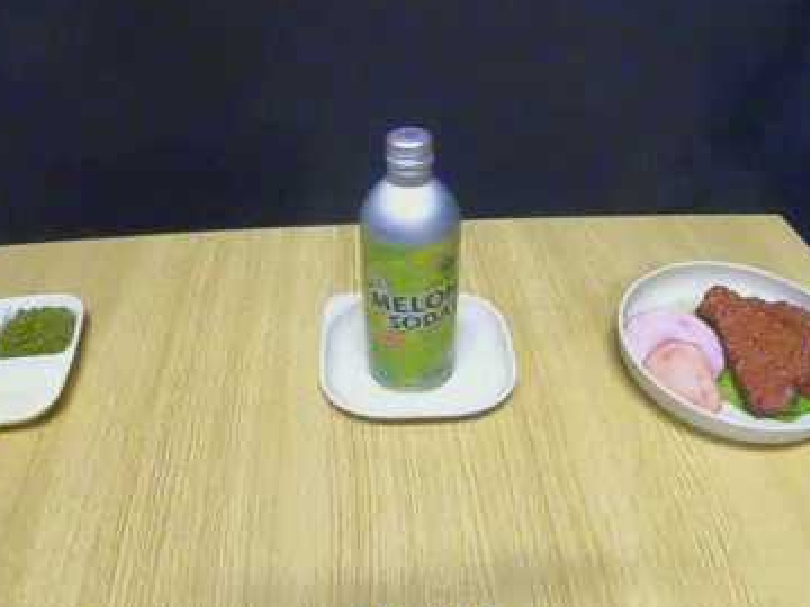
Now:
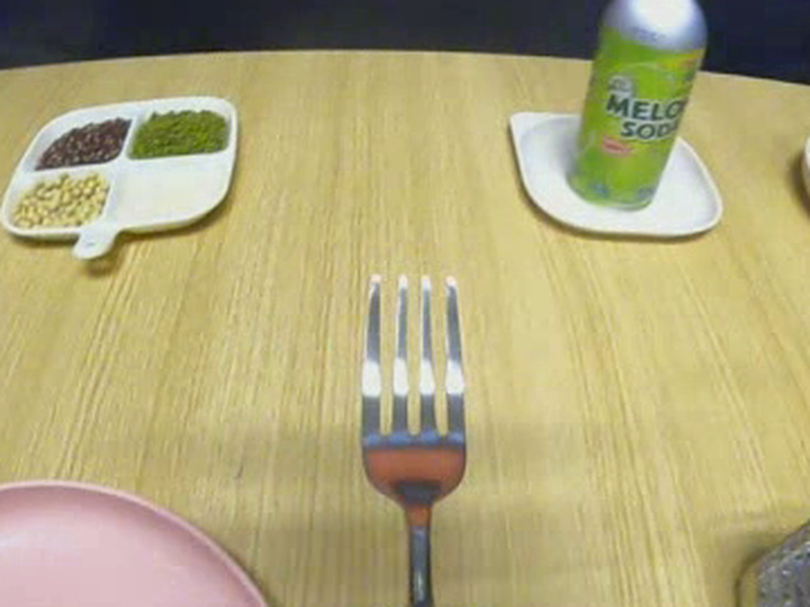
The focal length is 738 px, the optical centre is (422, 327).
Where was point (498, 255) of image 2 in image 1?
[287, 445]
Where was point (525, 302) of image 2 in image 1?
[302, 491]
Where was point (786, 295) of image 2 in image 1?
[570, 465]
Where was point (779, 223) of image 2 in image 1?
[586, 386]
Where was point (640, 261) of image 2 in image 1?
[423, 444]
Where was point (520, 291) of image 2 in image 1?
[300, 480]
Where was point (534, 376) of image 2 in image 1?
[296, 562]
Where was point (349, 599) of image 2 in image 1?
out of view
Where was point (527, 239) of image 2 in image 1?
[318, 428]
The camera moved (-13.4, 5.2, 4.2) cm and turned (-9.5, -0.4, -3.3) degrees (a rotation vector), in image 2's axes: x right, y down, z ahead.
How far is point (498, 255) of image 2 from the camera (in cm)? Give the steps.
Match in image 1: (287, 445)
Lens distortion: too large to triangulate
Estimated depth: about 44.4 cm
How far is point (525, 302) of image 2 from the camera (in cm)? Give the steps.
Match in image 1: (302, 491)
Lens distortion: too large to triangulate
Estimated depth: about 41.6 cm
